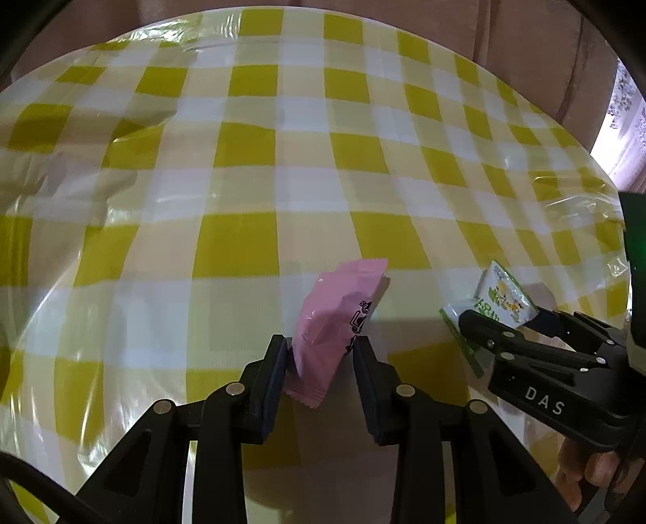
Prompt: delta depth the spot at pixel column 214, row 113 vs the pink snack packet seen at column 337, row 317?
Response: 0.090 m

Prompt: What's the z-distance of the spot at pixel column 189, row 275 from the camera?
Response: 0.141 m

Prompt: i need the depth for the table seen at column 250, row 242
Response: 0.161 m

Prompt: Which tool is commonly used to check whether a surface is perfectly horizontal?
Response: A spirit level

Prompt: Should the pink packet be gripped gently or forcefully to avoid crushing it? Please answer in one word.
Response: Gently

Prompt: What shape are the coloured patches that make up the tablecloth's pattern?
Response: Squares or rectangles

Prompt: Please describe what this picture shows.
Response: A black gripper reaches towards a small pink packet on a checked, plastic-covered table, while a second black gripper at the right is at a white and green packet, with a person's fingers visible near it.

